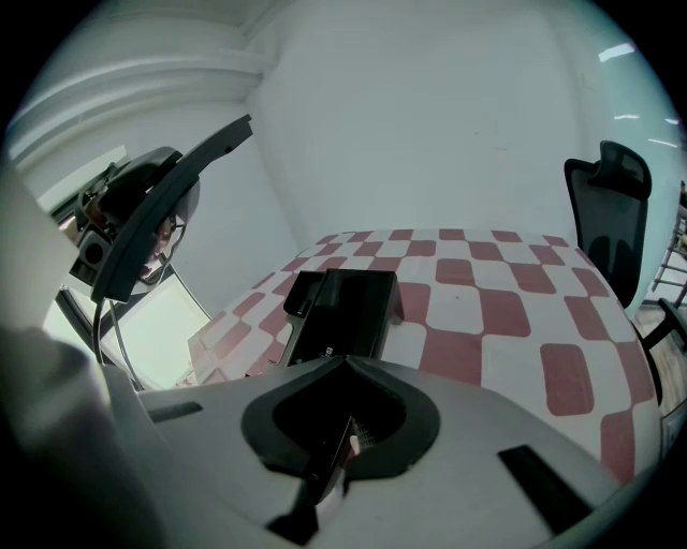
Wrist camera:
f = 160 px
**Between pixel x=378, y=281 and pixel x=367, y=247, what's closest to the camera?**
Pixel x=378, y=281.

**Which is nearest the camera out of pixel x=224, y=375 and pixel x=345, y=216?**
Pixel x=224, y=375.

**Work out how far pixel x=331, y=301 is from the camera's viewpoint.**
0.14 m.

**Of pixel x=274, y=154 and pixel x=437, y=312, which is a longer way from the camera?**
Pixel x=274, y=154.

